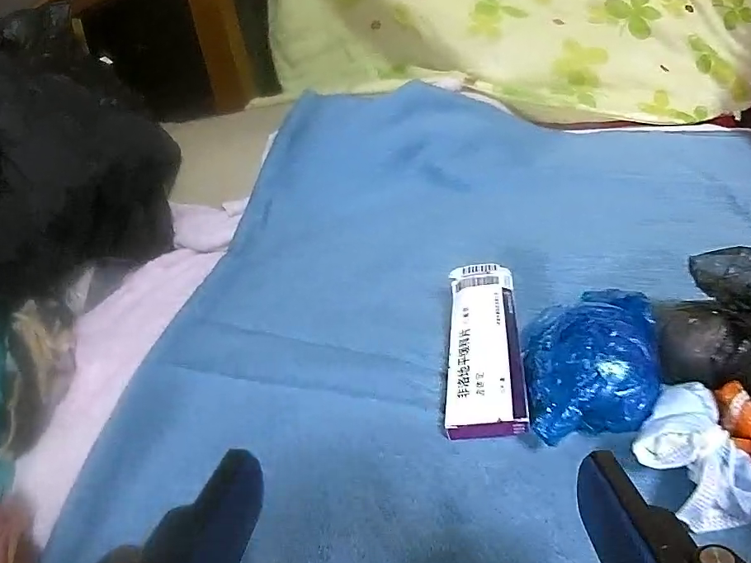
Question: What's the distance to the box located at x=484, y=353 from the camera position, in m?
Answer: 0.292 m

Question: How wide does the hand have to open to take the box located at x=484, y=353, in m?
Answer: 0.043 m

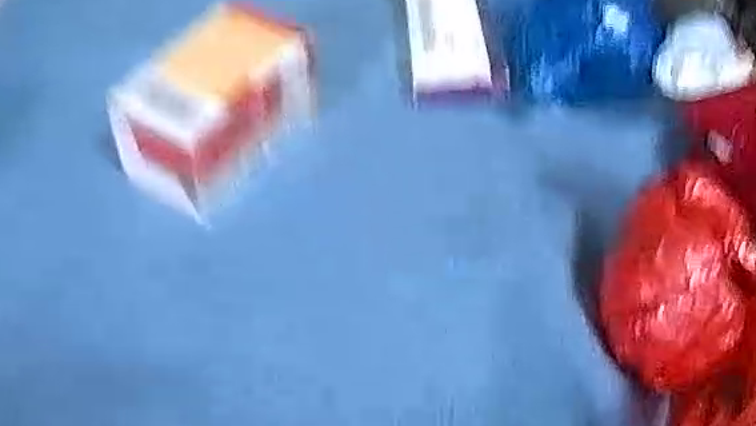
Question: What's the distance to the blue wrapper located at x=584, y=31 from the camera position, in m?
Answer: 0.334 m

